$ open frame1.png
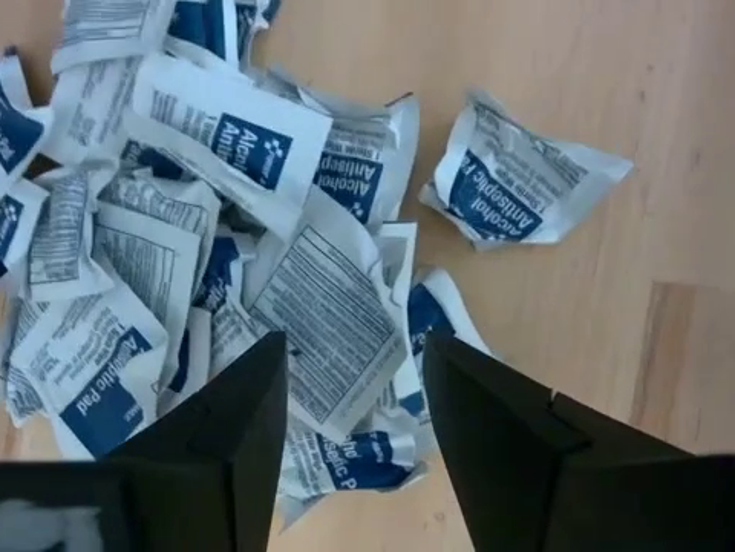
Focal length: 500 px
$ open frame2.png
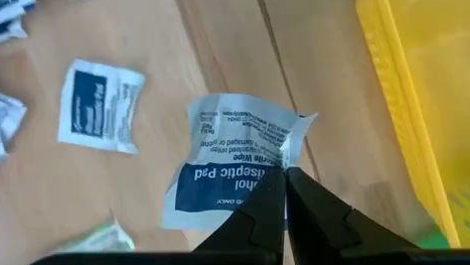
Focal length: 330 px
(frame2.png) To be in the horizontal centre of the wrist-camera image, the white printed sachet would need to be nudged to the right.
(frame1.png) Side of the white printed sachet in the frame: right.
